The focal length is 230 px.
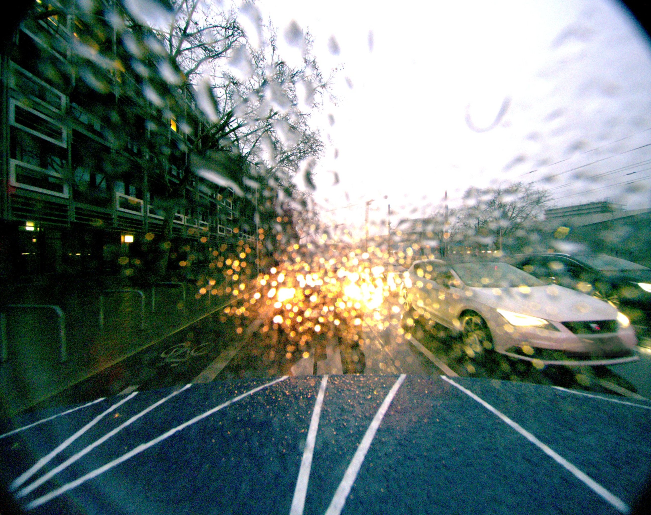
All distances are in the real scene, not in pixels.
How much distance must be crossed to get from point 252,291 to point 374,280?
6.02 m

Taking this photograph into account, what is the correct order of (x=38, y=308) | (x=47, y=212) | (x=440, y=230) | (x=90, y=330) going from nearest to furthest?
(x=90, y=330)
(x=38, y=308)
(x=47, y=212)
(x=440, y=230)

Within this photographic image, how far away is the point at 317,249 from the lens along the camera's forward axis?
235 inches

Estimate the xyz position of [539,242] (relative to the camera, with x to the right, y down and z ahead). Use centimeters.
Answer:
(4117, -333, 4431)

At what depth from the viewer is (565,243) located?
1548 inches

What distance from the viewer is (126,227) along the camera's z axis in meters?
16.1

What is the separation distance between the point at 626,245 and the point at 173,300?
51835 millimetres

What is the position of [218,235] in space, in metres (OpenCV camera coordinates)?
(-13.72, -3.03, 28.87)

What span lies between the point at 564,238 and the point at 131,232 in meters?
59.8

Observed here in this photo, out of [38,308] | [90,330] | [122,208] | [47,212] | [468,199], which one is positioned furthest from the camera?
[468,199]

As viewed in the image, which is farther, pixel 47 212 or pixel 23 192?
pixel 47 212

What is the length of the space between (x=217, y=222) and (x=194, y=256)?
559 cm

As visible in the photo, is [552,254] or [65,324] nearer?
[65,324]

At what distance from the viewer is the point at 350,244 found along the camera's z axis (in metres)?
72.1

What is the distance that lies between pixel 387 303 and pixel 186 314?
7676 mm

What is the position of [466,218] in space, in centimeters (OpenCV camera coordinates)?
(3474, -1038, 5673)

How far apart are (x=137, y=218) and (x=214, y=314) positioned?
14.0m

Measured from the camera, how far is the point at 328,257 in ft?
20.0

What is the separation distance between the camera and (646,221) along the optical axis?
95.6ft

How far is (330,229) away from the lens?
209 feet

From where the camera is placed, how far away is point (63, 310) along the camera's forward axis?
713 cm

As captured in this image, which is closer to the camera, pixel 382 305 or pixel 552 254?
pixel 382 305

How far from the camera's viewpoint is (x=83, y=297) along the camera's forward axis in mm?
9095
